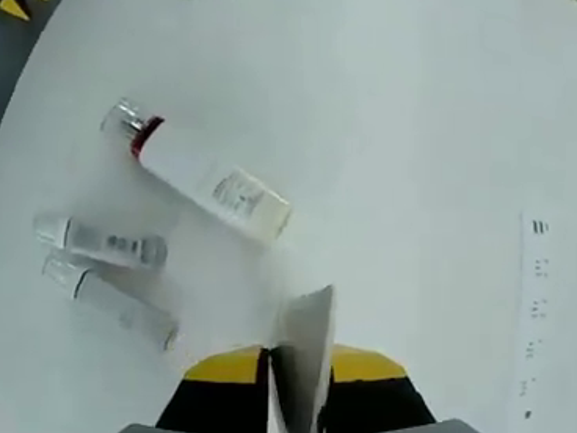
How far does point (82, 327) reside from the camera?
23.1 cm

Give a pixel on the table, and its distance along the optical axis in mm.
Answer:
(449, 115), 279 mm

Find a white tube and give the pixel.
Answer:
(303,382)

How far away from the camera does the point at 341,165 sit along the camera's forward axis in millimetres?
265

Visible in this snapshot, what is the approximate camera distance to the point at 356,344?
24.0cm

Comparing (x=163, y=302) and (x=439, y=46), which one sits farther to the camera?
(x=439, y=46)

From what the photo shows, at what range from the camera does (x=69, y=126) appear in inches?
10.32

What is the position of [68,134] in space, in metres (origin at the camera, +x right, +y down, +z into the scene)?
(-0.212, -0.077, 0.261)

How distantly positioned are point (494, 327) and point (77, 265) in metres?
0.352

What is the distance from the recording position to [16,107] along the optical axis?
0.866 ft

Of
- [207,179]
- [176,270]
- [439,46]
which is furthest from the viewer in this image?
[439,46]

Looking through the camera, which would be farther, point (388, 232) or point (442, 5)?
point (442, 5)

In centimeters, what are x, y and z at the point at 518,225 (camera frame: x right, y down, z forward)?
(21.9, 1.1, 26.3)

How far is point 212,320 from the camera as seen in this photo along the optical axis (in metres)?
0.239

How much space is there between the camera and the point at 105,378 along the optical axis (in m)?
0.225

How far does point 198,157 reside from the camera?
0.224 meters

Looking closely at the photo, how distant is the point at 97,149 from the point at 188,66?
0.372ft

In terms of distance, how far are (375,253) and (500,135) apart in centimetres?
18.5

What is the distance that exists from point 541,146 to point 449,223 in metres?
0.164
